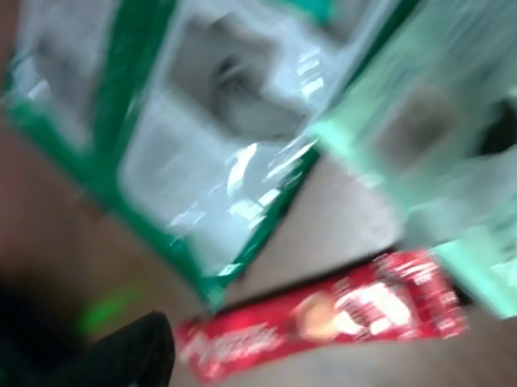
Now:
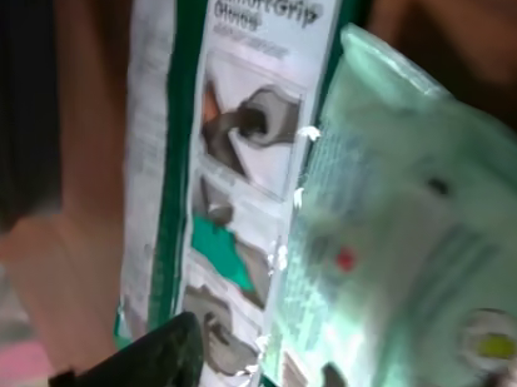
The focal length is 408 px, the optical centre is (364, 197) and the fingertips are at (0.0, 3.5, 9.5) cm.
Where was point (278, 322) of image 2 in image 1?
[413, 48]
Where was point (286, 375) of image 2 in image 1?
[399, 122]
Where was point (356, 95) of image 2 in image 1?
out of view
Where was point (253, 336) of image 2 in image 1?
[309, 88]
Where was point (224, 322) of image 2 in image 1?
[254, 74]
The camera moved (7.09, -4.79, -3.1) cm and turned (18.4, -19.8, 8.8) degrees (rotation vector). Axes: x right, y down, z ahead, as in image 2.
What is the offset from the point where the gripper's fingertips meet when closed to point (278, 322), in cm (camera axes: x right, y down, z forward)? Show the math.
Same point in image 1: (413, 48)
Lens distortion: small
With the camera's turn undone = (413, 48) rotated by (-18.4, 19.8, -8.8) degrees = (545, 162)
Disparity in x = 545 - 278 = 267 px
Pixels from centre = 545 - 364 = 181 px
Depth = (focal length * move right - pixels from centre * move ahead) / disparity = (408 * 7.09 - 181 * (-3.1)) / 267 = (2892.72 - (-561.1)) / 267 = 3453.82 / 267 = 12.9 cm
Right of the camera = (x - centre x) * depth / focal length = (278 - 364) * 12.9 / 408 = -2.7 cm
Down from the camera = (y - centre y) * depth / focal length = (322 - 197) * 12.9 / 408 = 4.0 cm
From the fingertips = (right, down, depth) - fingertips = (-2.7, 4.0, 12.9) - (0.0, 3.5, 9.5) = (-2.7, 0.5, 3.4) cm
Would the fingertips close on that exact spot? no
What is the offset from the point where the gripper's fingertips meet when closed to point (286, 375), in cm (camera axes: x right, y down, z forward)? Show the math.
Same point in image 1: (399, 122)
Lens distortion: small
With the camera's turn undone = (399, 122) rotated by (-18.4, 19.8, -8.8) degrees = (548, 238)
Disparity in x = 548 - 286 = 262 px
Pixels from centre = 548 - 364 = 184 px
Depth = (focal length * move right - pixels from centre * move ahead) / disparity = (408 * 7.09 - 184 * (-3.1)) / 262 = (2892.72 - (-570.4)) / 262 = 3463.12 / 262 = 13.2 cm
Right of the camera = (x - centre x) * depth / focal length = (286 - 364) * 13.2 / 408 = -2.5 cm
Down from the camera = (y - centre y) * depth / focal length = (375 - 197) * 13.2 / 408 = 5.8 cm
From the fingertips = (right, down, depth) - fingertips = (-2.5, 5.8, 13.2) - (0.0, 3.5, 9.5) = (-2.5, 2.3, 3.7) cm
Would the fingertips close on that exact spot? no
